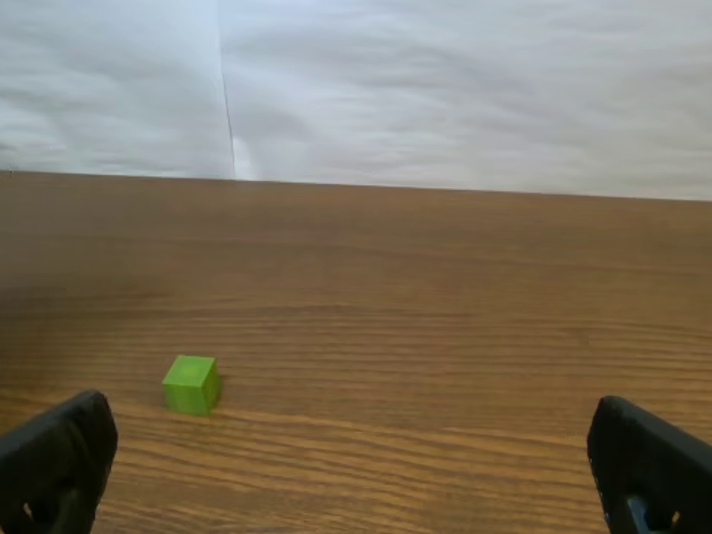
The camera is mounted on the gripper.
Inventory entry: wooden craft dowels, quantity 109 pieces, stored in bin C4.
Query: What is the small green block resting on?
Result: The green block is resting on a brown wooden surface.
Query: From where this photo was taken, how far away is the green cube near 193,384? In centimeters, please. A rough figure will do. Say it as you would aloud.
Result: thirty centimetres
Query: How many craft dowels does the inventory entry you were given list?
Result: The entry lists 109 pieces of wooden craft dowels.
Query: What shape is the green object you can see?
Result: A cube
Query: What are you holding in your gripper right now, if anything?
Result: Nothing; the gripper is empty
